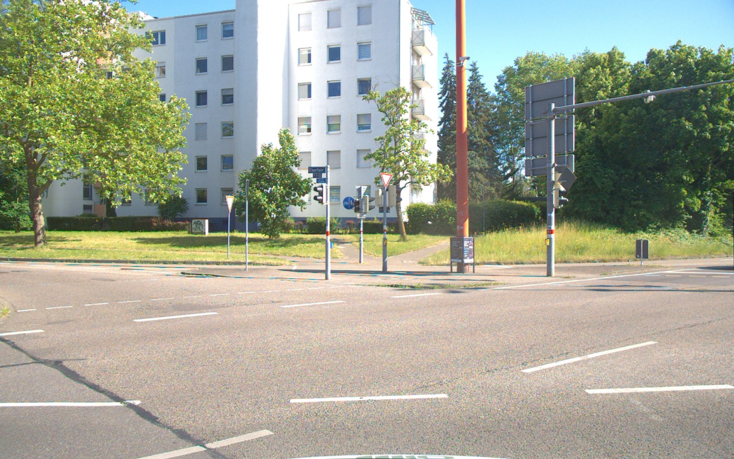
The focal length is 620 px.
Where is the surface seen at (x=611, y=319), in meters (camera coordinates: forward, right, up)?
(10.82, 4.18, -1.56)

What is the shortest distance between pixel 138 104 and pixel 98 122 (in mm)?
2847

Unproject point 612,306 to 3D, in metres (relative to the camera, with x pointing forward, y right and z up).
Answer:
(12.69, 4.92, -1.57)

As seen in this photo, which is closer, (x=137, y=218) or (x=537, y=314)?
(x=537, y=314)

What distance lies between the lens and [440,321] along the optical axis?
10611mm

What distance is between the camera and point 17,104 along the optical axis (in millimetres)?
29019

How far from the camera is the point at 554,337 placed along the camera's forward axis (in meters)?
8.99

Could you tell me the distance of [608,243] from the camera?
35602 millimetres

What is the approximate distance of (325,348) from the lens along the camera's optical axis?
843 cm

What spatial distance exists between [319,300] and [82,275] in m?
11.3

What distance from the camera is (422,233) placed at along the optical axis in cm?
3993

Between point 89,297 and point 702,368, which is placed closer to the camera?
point 702,368

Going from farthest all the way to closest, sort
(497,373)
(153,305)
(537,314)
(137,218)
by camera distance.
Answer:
(137,218), (153,305), (537,314), (497,373)

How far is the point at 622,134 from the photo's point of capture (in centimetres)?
4205

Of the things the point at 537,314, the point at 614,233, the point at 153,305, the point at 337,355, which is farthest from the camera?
the point at 614,233

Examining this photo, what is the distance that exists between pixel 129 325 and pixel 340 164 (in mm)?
40671

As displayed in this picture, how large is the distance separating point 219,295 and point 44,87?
74.3ft

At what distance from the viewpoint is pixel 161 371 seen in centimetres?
711

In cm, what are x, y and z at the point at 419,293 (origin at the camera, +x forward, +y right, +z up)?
(1544, 117, -163)

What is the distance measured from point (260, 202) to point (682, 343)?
102ft

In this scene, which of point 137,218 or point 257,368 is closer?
point 257,368

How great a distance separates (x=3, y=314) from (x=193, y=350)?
5.44m

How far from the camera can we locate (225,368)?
7.22 metres
